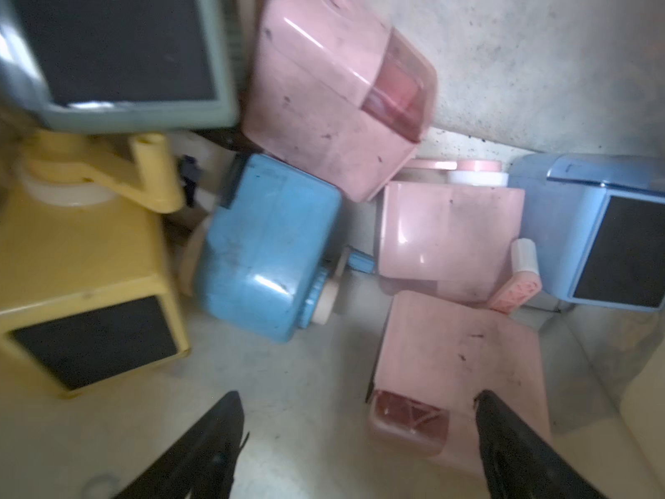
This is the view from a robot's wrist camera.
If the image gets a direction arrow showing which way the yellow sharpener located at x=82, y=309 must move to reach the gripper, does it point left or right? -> right
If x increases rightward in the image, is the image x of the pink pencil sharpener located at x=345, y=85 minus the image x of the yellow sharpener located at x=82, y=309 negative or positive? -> positive
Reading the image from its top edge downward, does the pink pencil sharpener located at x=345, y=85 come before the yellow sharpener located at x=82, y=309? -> yes
